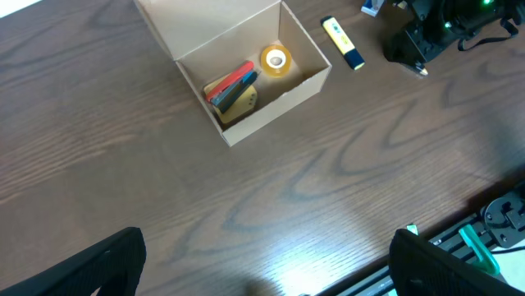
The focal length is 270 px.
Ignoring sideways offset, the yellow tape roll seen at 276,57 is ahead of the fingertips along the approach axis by 0.440 m.
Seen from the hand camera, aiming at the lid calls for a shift up.
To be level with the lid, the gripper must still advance 0.388 m.
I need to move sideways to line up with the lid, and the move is 0.118 m to the left.
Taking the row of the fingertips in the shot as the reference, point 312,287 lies below it.
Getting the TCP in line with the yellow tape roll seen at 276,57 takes 0.021 m to the right and 0.007 m up.
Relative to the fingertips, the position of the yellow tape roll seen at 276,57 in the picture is higher.
